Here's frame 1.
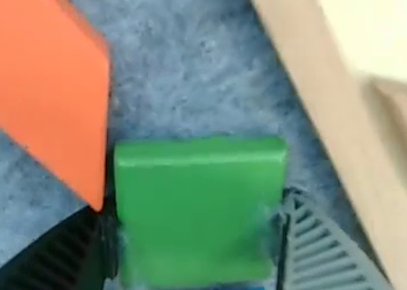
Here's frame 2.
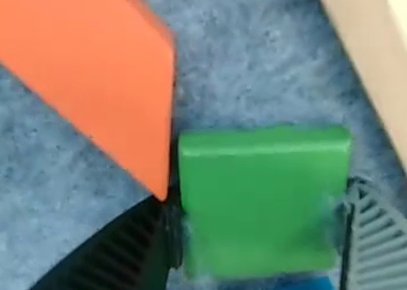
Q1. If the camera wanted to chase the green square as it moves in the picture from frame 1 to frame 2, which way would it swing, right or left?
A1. right

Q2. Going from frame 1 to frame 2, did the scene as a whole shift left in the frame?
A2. no

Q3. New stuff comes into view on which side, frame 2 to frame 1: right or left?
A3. right

